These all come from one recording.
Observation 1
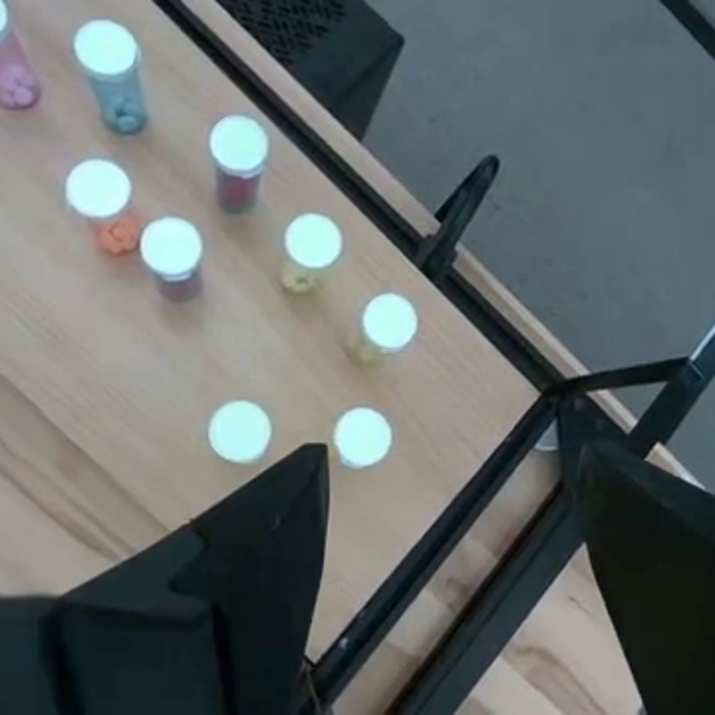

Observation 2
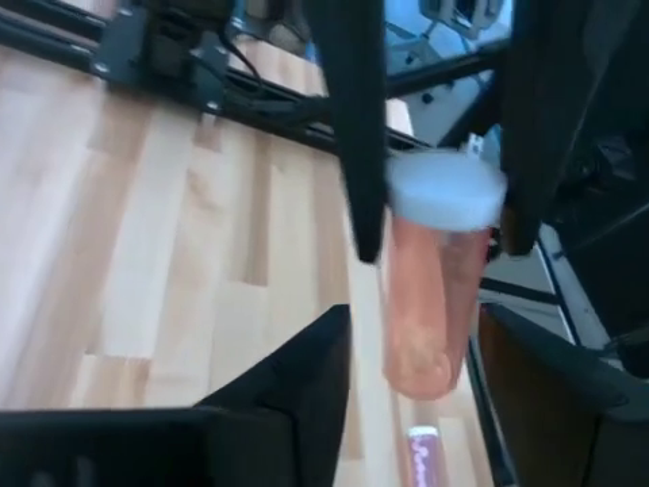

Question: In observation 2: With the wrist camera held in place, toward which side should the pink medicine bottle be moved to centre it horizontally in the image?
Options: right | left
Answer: left

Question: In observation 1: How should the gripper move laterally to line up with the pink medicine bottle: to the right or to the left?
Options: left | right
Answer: left

